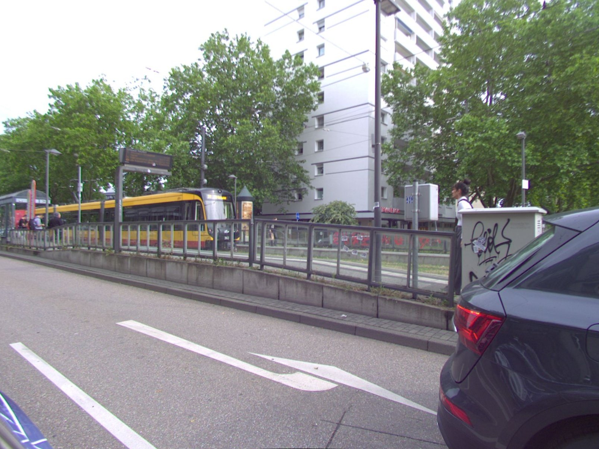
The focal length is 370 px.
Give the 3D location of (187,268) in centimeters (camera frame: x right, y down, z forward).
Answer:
(-255, 97, 859)

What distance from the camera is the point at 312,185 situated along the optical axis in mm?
44219

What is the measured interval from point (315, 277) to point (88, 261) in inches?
384

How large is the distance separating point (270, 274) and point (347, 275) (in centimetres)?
146

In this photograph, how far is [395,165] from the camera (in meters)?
35.7

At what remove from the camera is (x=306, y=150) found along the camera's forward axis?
148ft

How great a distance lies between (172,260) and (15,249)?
15.9 meters

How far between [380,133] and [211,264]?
4526 mm

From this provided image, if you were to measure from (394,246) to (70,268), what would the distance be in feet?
42.7

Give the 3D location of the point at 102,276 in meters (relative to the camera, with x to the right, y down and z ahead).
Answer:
(-5.62, 1.44, 10.74)

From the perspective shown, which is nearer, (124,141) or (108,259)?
(108,259)

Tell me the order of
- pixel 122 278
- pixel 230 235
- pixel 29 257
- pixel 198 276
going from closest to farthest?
pixel 230 235, pixel 198 276, pixel 122 278, pixel 29 257

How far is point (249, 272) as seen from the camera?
7.11 meters

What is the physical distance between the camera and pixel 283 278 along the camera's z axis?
651 cm

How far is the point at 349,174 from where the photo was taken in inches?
1604

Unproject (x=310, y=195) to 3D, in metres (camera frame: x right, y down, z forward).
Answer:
(1.36, -3.30, 44.43)

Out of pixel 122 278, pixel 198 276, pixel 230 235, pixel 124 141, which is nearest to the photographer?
pixel 230 235

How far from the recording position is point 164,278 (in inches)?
365

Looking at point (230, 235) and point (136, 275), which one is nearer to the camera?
point (230, 235)

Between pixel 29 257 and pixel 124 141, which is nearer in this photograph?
pixel 29 257

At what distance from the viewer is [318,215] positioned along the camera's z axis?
3540 cm

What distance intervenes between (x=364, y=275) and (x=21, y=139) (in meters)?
57.5

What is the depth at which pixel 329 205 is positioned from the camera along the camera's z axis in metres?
34.5
